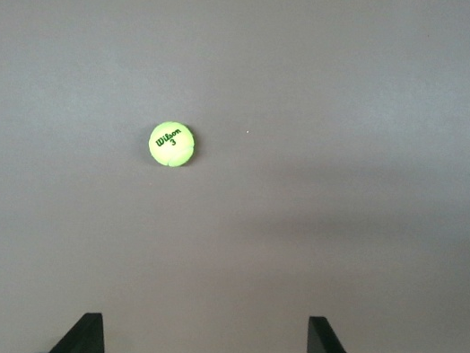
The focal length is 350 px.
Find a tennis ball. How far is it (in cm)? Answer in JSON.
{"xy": [172, 142], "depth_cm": 51.6}
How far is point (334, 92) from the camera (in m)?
0.563
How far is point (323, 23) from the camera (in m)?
0.542
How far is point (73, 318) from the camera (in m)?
0.629
